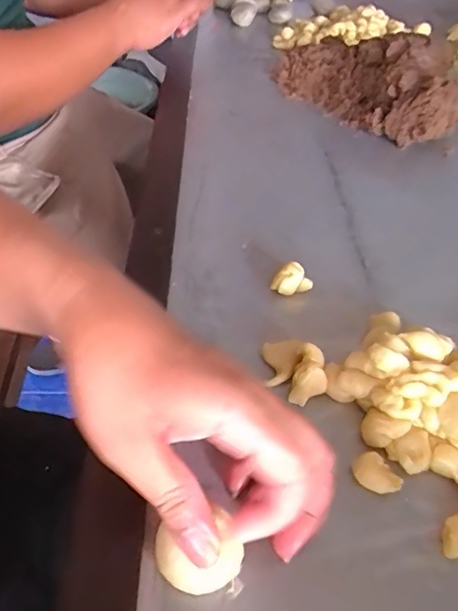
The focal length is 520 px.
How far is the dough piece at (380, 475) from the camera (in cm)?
27.9
